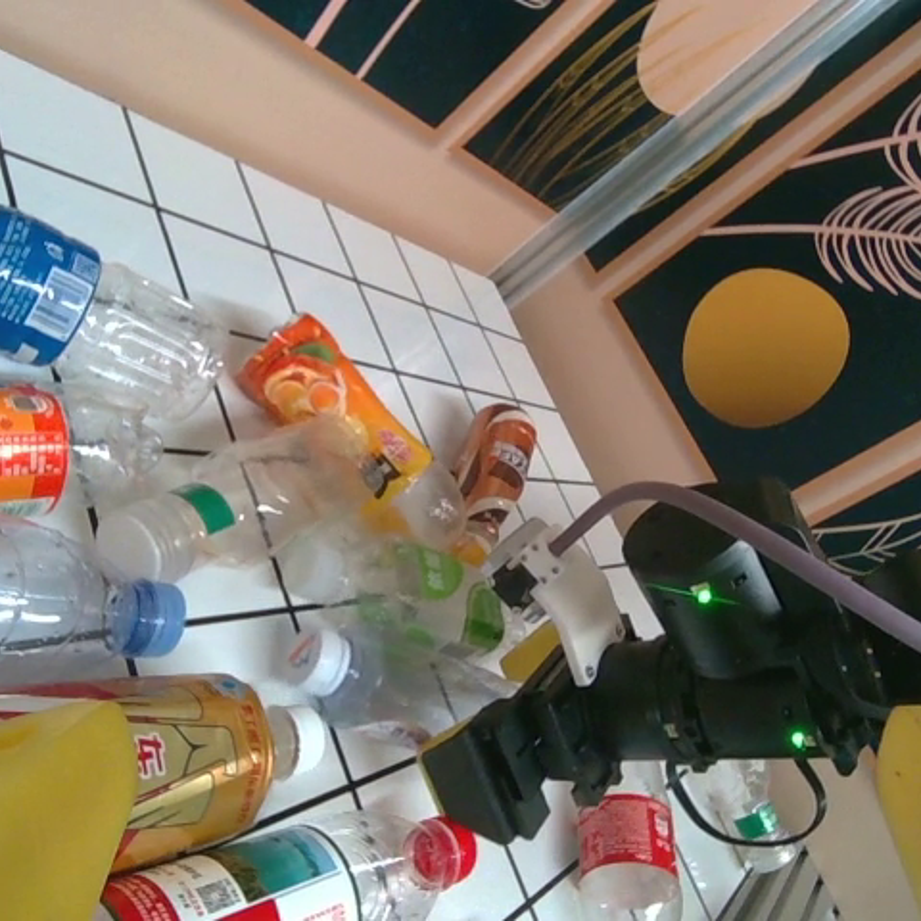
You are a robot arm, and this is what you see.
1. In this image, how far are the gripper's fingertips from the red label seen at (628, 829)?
about 43.3 centimetres
